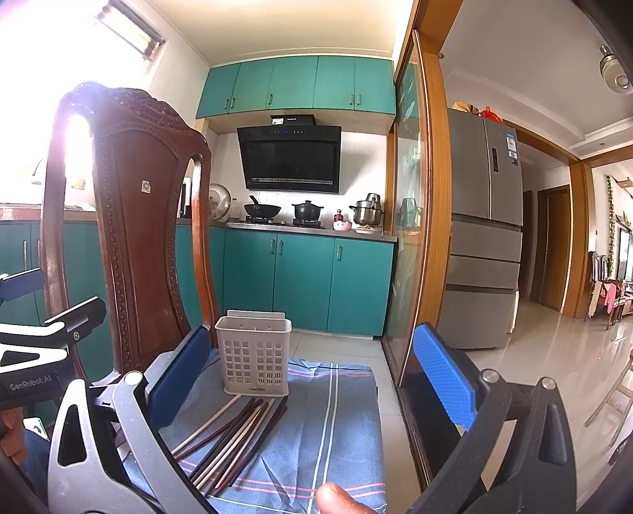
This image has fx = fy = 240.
Relative to the camera, pixel <194, 228> sits at a depth of 0.52 m.
The distance from the camera to pixel <376, 119> is 1.78 m.
In camera coordinates, pixel <382, 105> has a depth of 1.64 m.
Relative to the camera, pixel <302, 140> sits at a depth of 1.86 m.
Between pixel <279, 383> and pixel <302, 140>, the distance is 1.87 m.
Of pixel <389, 401> and pixel <324, 81>, nearest the camera position is pixel <389, 401>.
Between pixel <382, 105> and pixel <324, 81>, the distance is 0.54 m.
The distance of pixel <376, 119> from pixel <194, 228> is about 1.86 m.
